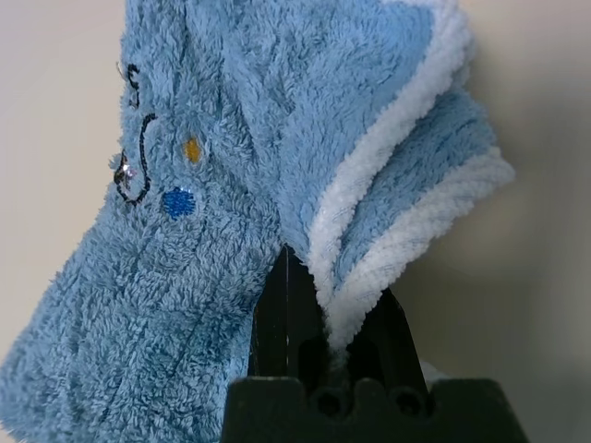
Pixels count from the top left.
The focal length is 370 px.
Work out how far the spot at 146,121 is from the rag at 204,278.
=> approximately 5.9 cm
What's the straight distance from the spot at 331,301 over to the spot at 440,49?
=> approximately 6.7 cm
Depth to the rag at 204,278, please.
=> approximately 11.8 cm
More than 27 cm between the camera and the spot at 49,205?
=> no
